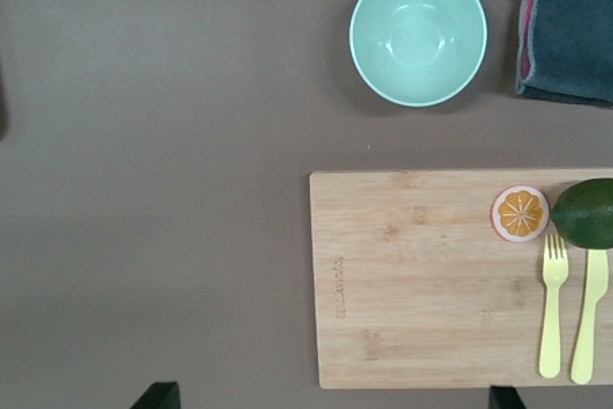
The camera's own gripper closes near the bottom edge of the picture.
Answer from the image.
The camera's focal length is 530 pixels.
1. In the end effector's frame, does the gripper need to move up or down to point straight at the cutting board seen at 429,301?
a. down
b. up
a
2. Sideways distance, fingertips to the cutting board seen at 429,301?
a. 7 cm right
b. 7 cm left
a
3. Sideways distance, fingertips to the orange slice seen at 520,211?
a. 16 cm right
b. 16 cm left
a
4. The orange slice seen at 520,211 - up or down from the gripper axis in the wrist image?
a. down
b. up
b
